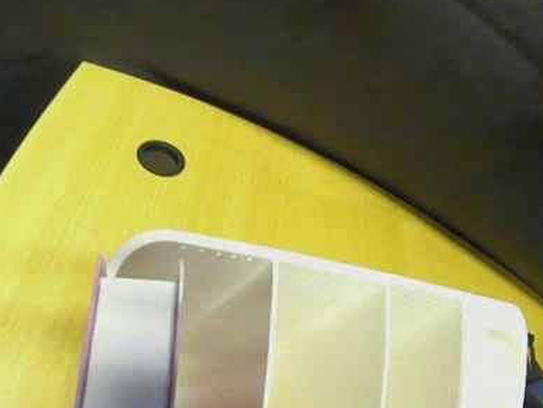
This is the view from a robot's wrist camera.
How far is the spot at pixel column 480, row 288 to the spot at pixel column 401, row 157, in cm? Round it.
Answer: 32
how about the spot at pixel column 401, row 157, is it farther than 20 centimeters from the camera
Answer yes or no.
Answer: Yes.
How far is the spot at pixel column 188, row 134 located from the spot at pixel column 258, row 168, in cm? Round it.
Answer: 9
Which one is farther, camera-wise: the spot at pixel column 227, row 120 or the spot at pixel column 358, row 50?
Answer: spot at pixel column 227, row 120
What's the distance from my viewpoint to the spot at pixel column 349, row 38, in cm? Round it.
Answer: 39
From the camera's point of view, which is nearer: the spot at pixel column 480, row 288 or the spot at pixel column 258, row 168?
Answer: spot at pixel column 258, row 168
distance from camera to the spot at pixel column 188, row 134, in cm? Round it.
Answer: 49
